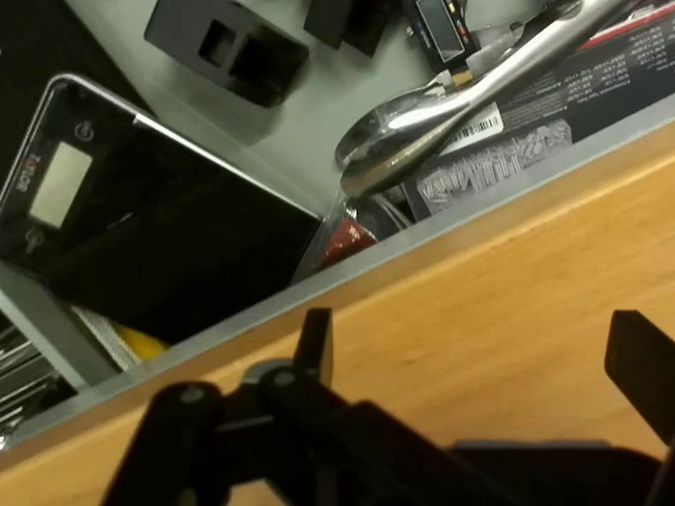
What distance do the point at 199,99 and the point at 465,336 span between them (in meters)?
0.248

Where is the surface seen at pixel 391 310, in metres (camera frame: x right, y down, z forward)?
(0.026, 0.028, 0.245)

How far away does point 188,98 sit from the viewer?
36.9 cm

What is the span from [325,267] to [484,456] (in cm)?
28.2

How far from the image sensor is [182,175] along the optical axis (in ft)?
1.152

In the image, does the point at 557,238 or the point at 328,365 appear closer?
the point at 328,365

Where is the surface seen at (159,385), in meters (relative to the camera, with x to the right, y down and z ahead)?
(-0.099, 0.074, 0.295)

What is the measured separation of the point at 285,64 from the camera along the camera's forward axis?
0.332 m

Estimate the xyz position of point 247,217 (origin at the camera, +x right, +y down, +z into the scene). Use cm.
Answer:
(-6.2, -2.5, 36.4)

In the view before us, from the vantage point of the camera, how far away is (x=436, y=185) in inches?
13.54

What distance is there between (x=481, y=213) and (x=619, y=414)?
12.5cm

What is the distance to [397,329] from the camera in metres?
0.249

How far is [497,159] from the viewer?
1.093 feet

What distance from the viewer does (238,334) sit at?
0.299m

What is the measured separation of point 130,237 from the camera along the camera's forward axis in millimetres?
371

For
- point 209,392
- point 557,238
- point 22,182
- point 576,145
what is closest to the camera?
point 209,392

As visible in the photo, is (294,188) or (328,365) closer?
(328,365)

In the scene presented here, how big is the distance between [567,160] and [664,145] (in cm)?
5.1

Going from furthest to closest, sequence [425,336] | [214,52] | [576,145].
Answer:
[214,52] → [576,145] → [425,336]

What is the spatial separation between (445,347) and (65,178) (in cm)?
27.2

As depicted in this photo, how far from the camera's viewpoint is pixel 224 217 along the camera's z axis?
36.4cm

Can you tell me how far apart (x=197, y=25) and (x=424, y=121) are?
14.5cm
